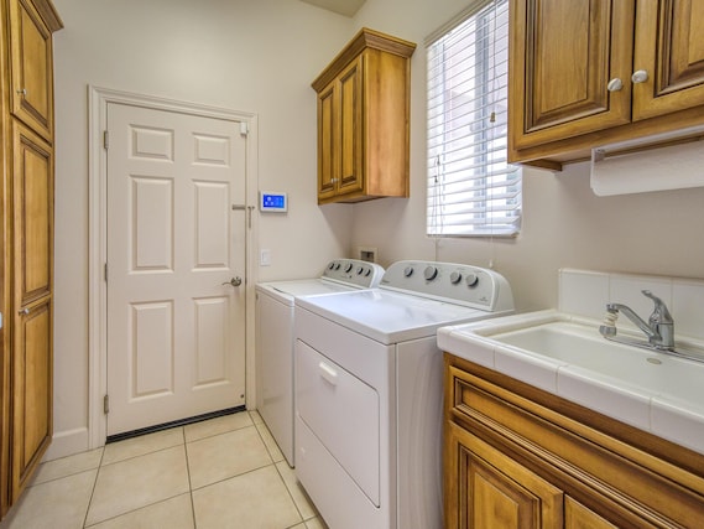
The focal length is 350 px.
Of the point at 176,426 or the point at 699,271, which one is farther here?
the point at 176,426

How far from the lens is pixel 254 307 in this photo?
244 centimetres

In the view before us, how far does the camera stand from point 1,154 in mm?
1269

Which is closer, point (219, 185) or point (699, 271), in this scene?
point (699, 271)

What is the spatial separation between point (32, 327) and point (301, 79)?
7.29 feet

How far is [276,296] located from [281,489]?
96cm

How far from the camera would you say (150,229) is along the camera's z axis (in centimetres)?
215

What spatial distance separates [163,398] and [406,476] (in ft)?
5.89

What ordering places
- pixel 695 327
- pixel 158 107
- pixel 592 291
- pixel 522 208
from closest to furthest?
pixel 695 327, pixel 592 291, pixel 522 208, pixel 158 107

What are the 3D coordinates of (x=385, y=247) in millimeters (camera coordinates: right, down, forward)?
(222, -116, 2357)

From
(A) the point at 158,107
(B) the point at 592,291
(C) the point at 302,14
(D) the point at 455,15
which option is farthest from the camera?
(C) the point at 302,14

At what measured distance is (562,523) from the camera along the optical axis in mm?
785

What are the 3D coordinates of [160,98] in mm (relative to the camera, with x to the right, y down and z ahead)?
(-1194, -1030, 2134)

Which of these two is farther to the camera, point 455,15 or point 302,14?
point 302,14

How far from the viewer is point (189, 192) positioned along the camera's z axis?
7.33 feet

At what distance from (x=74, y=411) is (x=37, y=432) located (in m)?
0.33

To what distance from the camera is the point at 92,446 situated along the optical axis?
2008 mm

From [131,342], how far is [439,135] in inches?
86.7

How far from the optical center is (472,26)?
1.70 meters

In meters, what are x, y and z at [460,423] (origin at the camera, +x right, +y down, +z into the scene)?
(0.32, 0.47, 1.04)

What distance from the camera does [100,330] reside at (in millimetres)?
2027

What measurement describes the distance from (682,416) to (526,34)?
1.08 metres

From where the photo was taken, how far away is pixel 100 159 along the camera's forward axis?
1989 millimetres
